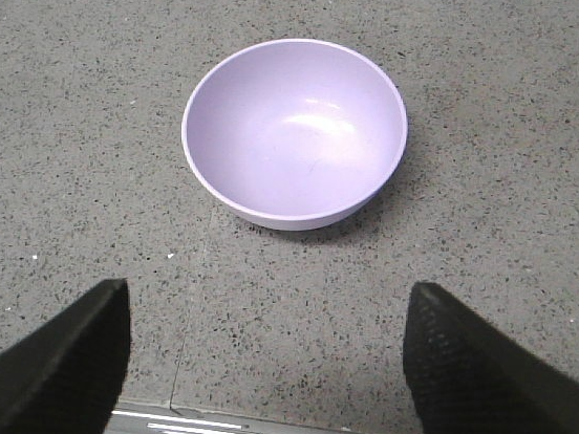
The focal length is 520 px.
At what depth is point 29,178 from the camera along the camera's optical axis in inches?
14.42

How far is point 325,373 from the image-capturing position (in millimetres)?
300

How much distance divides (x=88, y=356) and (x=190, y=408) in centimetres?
21.7

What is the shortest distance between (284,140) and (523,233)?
0.164 m

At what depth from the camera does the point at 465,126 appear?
0.372m

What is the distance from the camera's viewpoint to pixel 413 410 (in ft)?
0.954

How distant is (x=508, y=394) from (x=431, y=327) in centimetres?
2.9

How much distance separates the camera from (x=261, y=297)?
12.60 inches

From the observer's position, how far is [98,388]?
0.100 metres

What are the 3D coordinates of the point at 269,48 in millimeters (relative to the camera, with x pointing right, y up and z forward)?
(-14, 111, 338)

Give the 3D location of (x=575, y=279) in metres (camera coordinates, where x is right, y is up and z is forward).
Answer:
(0.169, -0.037, 0.320)

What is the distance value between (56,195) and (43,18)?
0.186 meters

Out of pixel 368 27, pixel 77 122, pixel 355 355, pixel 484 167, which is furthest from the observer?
pixel 368 27

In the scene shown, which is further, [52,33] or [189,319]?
[52,33]

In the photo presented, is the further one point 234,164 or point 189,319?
point 234,164

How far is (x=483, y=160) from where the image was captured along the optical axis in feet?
1.177

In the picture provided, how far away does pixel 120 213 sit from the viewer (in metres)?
0.351

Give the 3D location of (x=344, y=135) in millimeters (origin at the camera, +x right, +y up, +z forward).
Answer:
(37, 55, 351)

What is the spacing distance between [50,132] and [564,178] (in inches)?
14.34

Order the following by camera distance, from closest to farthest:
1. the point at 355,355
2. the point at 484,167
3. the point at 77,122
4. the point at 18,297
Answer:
the point at 355,355
the point at 18,297
the point at 484,167
the point at 77,122

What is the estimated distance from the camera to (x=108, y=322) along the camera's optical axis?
103 millimetres

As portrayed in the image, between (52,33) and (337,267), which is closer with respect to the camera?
(337,267)

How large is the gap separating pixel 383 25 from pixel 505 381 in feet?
1.271
